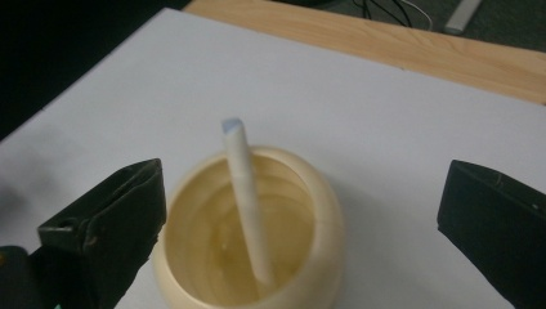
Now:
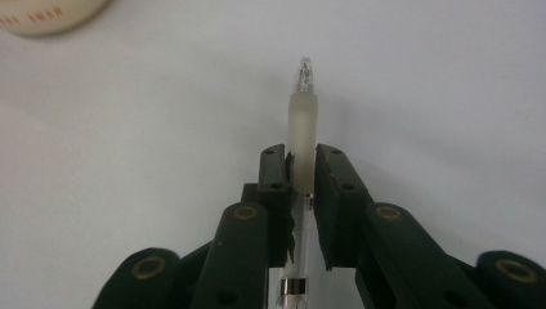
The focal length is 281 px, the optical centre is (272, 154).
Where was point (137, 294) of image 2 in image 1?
on the gripper
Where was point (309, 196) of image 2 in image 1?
moved
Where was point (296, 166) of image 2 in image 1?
moved
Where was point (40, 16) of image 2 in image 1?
out of view
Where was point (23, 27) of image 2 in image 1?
out of view
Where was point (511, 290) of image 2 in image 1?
on the gripper
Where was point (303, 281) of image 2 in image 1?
on the gripper
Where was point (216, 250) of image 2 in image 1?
on the gripper
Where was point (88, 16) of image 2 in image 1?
out of view
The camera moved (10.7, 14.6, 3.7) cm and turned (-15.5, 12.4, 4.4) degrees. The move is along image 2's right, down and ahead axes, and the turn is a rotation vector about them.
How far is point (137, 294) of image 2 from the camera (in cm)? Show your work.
Match in image 1: it moves with the camera, so can't triangulate
Depth ≈ 5.1 cm
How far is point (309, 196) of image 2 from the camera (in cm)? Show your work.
Match in image 1: it moved, so can't triangulate
Depth ≈ 9.3 cm
